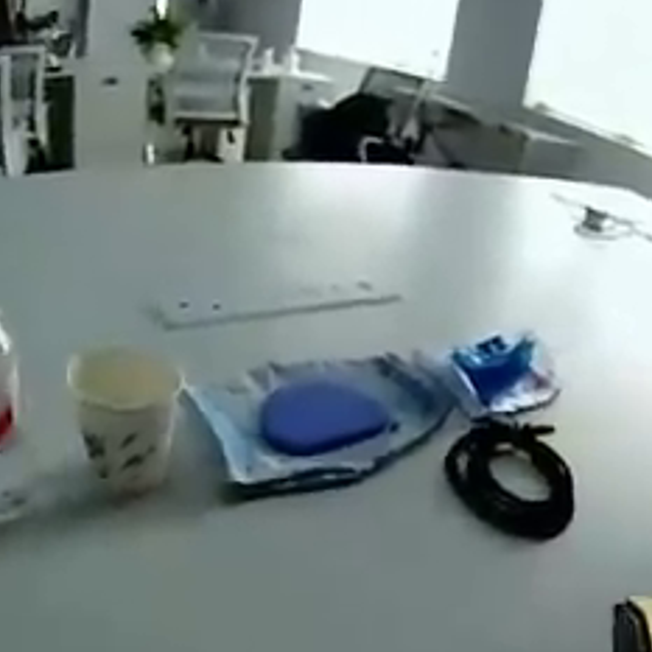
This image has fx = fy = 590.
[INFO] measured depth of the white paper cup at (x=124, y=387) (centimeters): 38.8
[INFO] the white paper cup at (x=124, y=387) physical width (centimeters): 5.6
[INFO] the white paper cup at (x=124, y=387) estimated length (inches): 3.7
